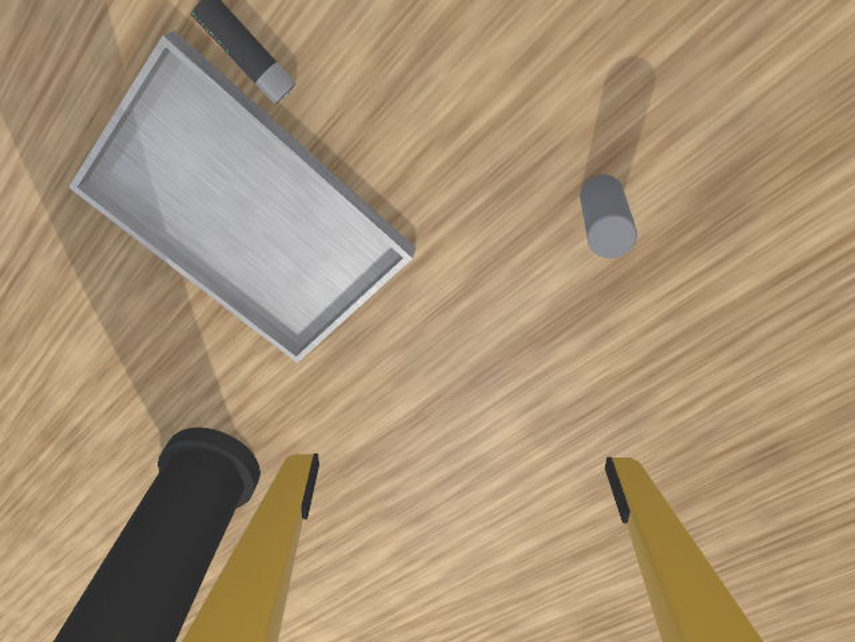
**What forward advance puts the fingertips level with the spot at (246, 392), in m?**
Approx. 0.308 m

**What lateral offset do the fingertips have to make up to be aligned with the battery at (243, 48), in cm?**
Left: 11.7 cm

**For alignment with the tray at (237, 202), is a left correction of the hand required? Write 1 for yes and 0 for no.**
1

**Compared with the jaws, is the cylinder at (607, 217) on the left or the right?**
Right

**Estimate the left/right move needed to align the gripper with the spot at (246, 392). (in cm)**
Left: 16.5 cm

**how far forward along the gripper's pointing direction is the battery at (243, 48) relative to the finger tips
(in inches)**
Approx. 10.6 in

